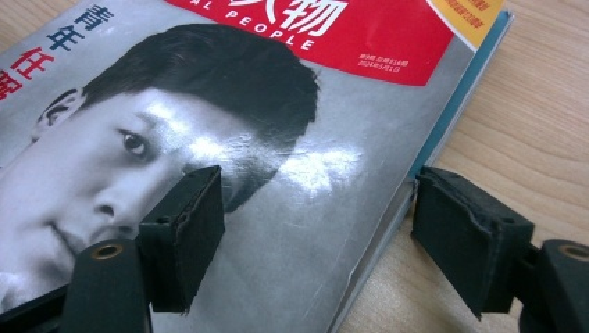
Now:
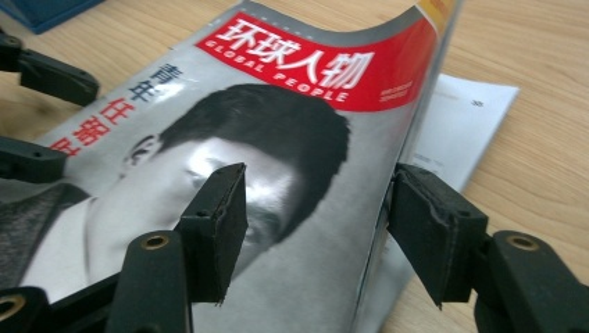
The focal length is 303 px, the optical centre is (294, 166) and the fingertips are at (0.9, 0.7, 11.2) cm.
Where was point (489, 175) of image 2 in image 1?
[487, 128]
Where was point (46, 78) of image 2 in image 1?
out of view
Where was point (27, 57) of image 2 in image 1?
out of view
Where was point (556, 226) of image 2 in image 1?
[565, 188]
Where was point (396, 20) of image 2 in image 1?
out of view
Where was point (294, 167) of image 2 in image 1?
[249, 122]
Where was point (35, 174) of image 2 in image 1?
out of view
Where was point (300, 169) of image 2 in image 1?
[256, 125]
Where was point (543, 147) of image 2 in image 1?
[552, 94]
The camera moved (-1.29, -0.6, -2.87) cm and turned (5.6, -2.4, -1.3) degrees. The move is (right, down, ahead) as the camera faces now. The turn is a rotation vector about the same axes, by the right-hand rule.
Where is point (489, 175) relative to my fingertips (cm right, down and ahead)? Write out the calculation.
In image 1: (487, 128)
Lens distortion: small
Without the rotation = (487, 128) rotated by (-5.6, 2.4, 1.3) degrees = (504, 162)
Disparity in x = 504 - 489 = 15 px
Pixels from centre = 504 - 294 = 210 px
Depth = (focal length · move right - pixels from centre · move ahead) / disparity = (303 · (-1.29) - 210 · (-2.87)) / 15 = (-390.87 - (-602.7)) / 15 = 211.83 / 15 = 14.1 cm
Right of the camera = (x - centre x) · depth / focal length = (489 - 294) · 14.1 / 303 = 9.1 cm
Down from the camera = (y - centre y) · depth / focal length = (175 - 166) · 14.1 / 303 = 0.4 cm
From the fingertips = (right, down, depth) - fingertips = (9.1, 0.4, 14.1) - (0.9, 0.7, 11.2) = (8.2, -0.3, 2.9) cm
Is that point where the fingertips would close? no
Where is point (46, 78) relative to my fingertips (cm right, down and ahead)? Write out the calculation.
In image 1: out of view, so can't triangulate
Depth ≈ 18.4 cm
Right of the camera ≈ -15.2 cm
Down from the camera ≈ -5.4 cm
From the fingertips = (right, down, depth) - fingertips = (-15.2, -5.4, 18.4) - (0.9, 0.7, 11.2) = (-16.1, -6.1, 7.2) cm
Is that point where the fingertips would close? no
